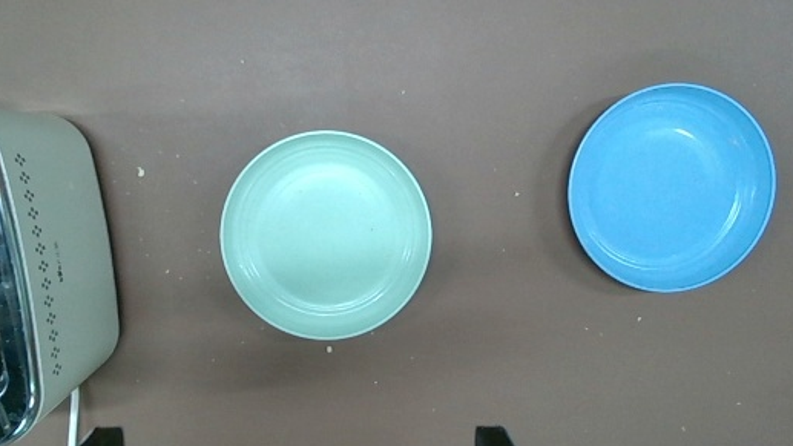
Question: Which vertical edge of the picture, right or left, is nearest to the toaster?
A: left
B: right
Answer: A

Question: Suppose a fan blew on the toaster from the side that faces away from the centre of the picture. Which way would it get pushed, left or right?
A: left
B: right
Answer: B

